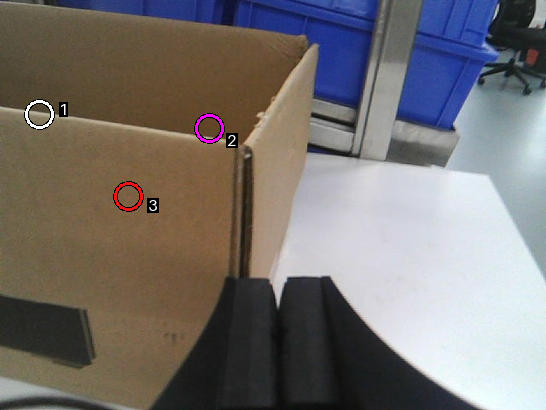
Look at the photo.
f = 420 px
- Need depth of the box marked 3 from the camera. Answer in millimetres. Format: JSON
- {"estimate_mm": 224}
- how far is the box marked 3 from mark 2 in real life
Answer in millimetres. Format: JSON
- {"estimate_mm": 294}
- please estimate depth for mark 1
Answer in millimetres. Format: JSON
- {"estimate_mm": 208}
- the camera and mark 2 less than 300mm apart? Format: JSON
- {"estimate": false}
